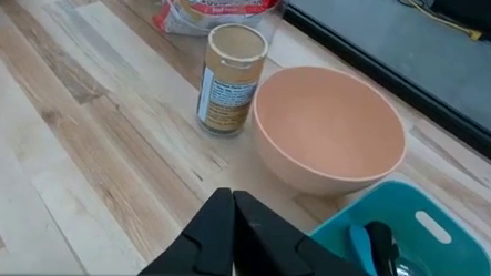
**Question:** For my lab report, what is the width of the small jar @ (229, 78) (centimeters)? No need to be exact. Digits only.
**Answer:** 5

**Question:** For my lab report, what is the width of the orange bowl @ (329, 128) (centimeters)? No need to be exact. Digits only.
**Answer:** 15

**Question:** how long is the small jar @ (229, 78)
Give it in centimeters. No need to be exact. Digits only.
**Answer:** 12

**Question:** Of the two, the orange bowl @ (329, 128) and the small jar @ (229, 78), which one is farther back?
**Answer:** orange bowl

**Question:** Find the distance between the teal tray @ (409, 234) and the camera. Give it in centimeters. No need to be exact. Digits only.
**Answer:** 34

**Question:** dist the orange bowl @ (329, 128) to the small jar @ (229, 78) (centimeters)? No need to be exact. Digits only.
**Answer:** 14

